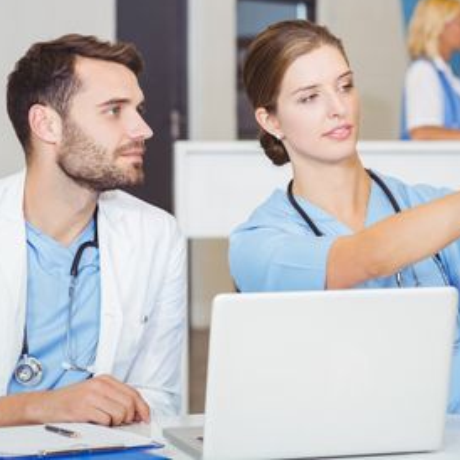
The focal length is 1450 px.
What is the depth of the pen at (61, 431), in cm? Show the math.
Edges: (45, 426), (78, 436)
Real size across the line of sight ≈ 4.5 cm
Apparent size = √((78 - 45)² + (436 - 426)²) = 34 px
Distance = focal length × real size / apparent size = 1450 × 4.5 / 34 = 191.9 cm
